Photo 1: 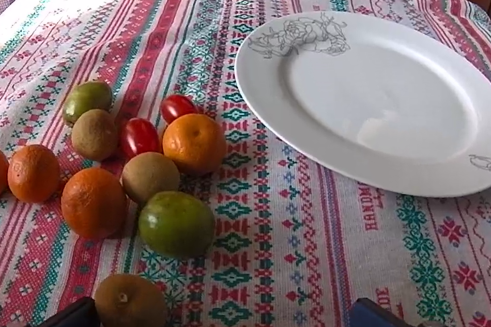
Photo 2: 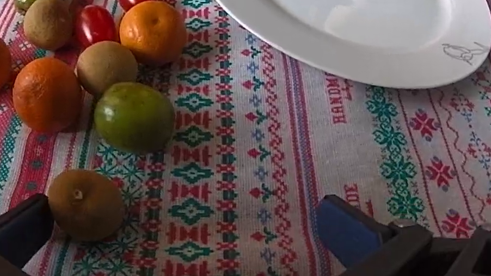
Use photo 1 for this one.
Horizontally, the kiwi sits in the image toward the left.
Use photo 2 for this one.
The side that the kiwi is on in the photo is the left.
